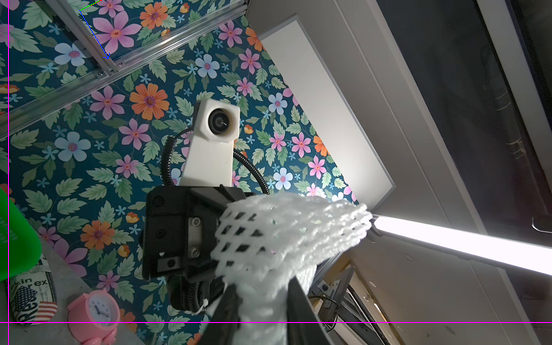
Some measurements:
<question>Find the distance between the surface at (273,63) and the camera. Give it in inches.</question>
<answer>31.7</answer>
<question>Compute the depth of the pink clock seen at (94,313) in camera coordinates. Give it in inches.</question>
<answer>18.5</answer>
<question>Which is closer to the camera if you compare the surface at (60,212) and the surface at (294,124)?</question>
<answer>surface at (60,212)</answer>
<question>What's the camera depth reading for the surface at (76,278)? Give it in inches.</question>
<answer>21.0</answer>
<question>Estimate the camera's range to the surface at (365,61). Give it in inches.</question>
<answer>61.8</answer>
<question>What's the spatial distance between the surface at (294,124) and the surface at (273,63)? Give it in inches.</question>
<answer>10.0</answer>
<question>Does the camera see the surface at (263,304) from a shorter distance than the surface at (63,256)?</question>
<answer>Yes</answer>
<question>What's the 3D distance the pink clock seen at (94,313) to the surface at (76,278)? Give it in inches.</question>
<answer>5.1</answer>
